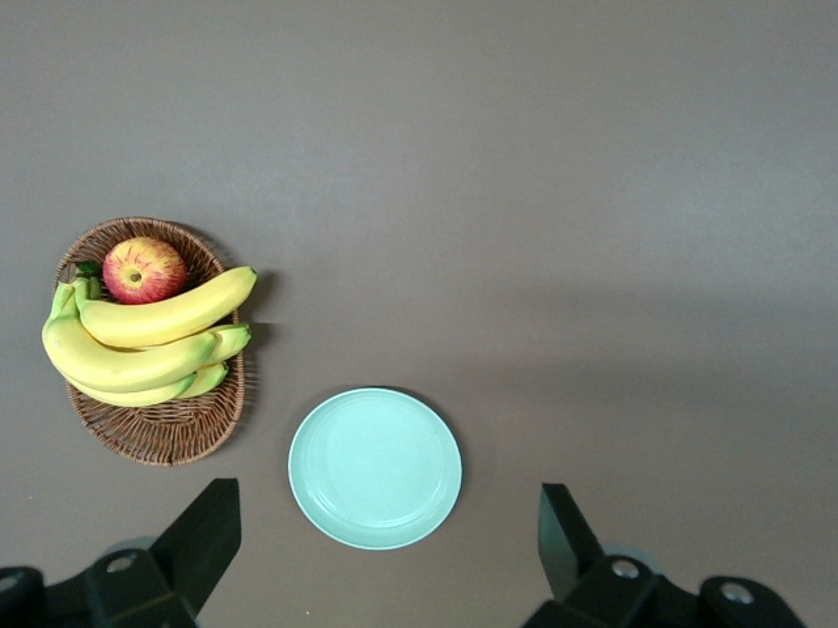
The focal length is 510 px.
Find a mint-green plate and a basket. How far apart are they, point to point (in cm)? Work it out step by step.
Mint-green plate: at (373, 461), depth: about 59.9 cm
Basket: at (173, 432), depth: about 59.1 cm
Offset across the image: about 23.7 cm
Depth offset = 59.9 - 59.1 = 0.8 cm
Distance = sqrt(offset across the image^2 + depth offset^2) = sqrt(23.7^2 + 0.8^2) = 23.7 cm
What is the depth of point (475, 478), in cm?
60.2
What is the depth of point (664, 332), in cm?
56.5
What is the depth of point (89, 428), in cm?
57.0
